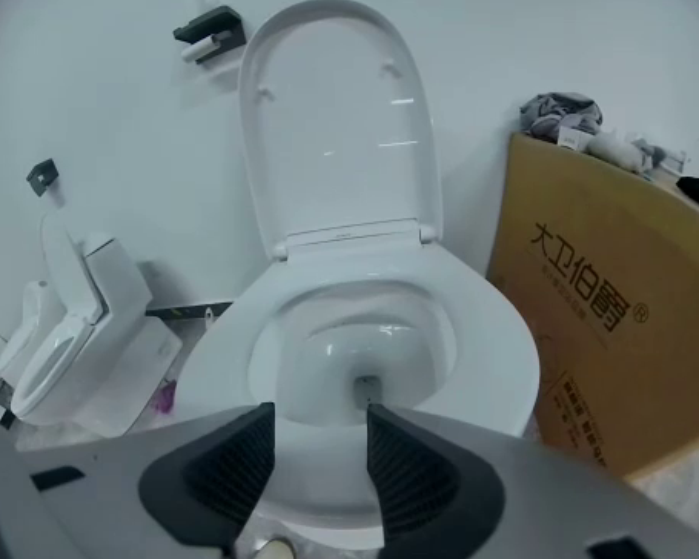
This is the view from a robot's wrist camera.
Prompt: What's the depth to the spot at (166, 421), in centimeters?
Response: 66 centimeters

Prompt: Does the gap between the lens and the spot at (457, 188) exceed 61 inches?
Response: no

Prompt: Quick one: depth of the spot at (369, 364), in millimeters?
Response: 573 millimeters

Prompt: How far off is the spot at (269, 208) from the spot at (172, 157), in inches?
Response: 21 inches

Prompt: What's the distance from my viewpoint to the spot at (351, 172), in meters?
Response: 0.48 meters

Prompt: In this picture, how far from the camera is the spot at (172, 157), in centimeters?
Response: 65 centimeters

